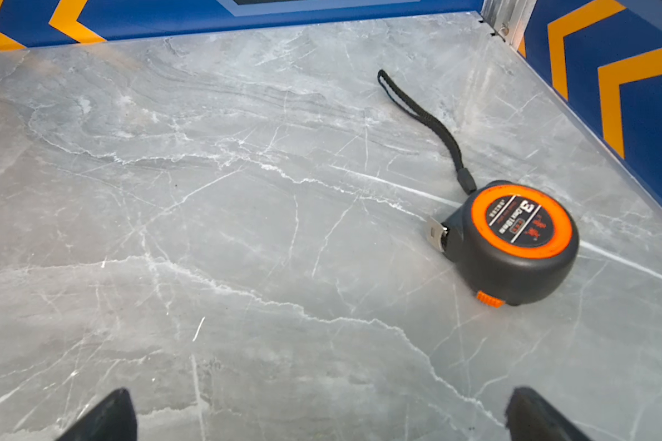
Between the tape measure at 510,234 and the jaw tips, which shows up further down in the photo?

the jaw tips

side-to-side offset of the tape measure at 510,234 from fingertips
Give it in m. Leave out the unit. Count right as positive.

+0.092

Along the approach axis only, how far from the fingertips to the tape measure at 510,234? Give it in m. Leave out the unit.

0.088

